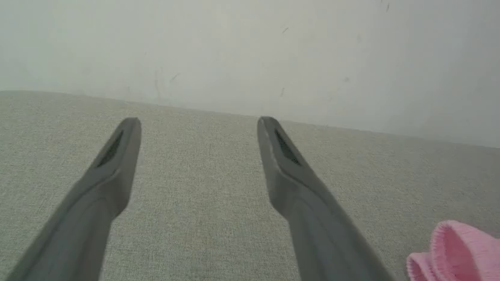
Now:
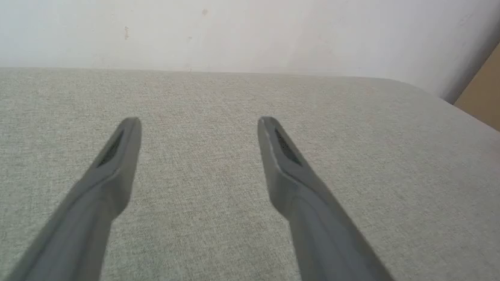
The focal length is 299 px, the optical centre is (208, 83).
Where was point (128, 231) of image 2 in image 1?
hidden
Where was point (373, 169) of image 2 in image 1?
[493, 221]
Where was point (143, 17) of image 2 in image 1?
[296, 81]
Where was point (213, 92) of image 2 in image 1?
[357, 145]
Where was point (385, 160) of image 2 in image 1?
out of view
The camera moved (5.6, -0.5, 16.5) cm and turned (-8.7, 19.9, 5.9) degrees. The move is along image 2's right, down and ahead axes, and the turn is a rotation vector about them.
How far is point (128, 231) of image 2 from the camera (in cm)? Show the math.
In image 1: hidden, so can't triangulate
Depth by eye ≈ 16.0 cm
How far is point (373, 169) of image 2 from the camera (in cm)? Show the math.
In image 1: (493, 221)
Lens distortion: too large to triangulate
Depth by eye ≈ 25.5 cm
